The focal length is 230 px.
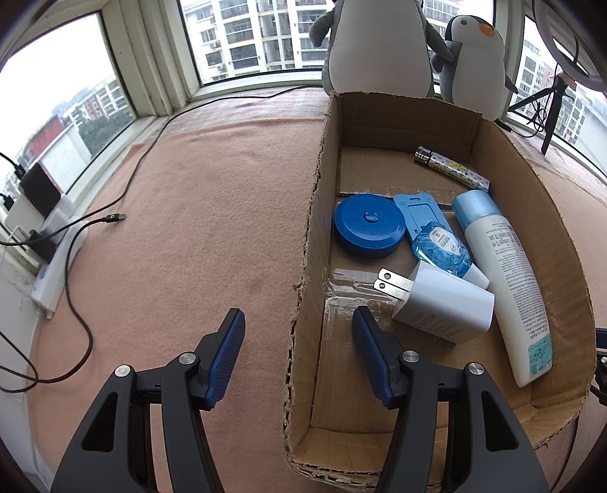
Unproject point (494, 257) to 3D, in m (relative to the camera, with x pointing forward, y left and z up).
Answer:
(0.107, -0.123, -0.004)

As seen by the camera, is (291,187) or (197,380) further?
(291,187)

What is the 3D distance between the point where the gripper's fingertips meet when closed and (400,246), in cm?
7.9

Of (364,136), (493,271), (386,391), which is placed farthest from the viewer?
(364,136)

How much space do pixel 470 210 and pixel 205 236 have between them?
0.203 m

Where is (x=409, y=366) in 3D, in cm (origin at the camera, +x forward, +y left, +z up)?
(6.6, -3.8, -4.0)

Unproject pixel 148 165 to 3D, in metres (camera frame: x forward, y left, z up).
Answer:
(0.245, 0.200, 0.114)

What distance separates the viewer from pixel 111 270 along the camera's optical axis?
0.517ft

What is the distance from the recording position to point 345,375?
0.363 feet

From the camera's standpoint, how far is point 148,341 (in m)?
0.125

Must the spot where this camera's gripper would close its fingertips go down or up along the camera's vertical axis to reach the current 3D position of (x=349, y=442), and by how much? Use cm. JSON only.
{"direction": "down", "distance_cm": 6.2}

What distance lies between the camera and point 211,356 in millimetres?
77

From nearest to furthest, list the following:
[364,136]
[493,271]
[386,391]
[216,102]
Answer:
[386,391] < [493,271] < [364,136] < [216,102]

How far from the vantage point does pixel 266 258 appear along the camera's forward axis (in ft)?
0.521

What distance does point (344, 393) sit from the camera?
0.347ft

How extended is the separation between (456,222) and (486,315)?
0.098 m

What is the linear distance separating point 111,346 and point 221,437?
0.107m

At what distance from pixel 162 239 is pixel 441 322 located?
0.680 feet

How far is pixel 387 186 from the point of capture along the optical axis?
174 mm

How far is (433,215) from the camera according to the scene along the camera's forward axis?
0.485 ft

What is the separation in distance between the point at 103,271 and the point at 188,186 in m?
0.122

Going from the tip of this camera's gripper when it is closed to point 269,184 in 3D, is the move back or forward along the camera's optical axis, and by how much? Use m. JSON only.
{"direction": "forward", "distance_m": 0.072}

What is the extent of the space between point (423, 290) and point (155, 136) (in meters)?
0.416

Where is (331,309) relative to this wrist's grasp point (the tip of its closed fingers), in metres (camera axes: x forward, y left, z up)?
(0.000, -0.019, 0.001)

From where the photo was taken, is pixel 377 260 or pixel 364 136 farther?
pixel 364 136

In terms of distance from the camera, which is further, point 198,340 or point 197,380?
point 198,340

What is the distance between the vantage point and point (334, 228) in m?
0.149
